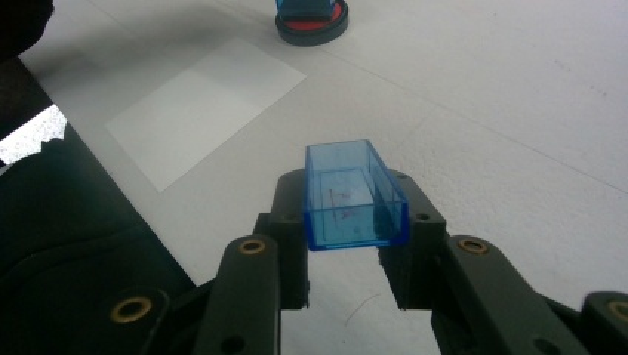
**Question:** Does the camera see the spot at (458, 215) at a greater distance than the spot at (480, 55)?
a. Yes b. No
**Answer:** b

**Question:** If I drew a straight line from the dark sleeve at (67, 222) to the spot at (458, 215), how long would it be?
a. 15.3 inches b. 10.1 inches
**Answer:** b

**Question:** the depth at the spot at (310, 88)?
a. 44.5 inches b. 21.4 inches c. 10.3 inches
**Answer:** c

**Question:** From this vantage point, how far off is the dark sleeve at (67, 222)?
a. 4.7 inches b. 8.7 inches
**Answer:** b

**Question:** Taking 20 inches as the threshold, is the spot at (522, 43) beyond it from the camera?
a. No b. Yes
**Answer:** a

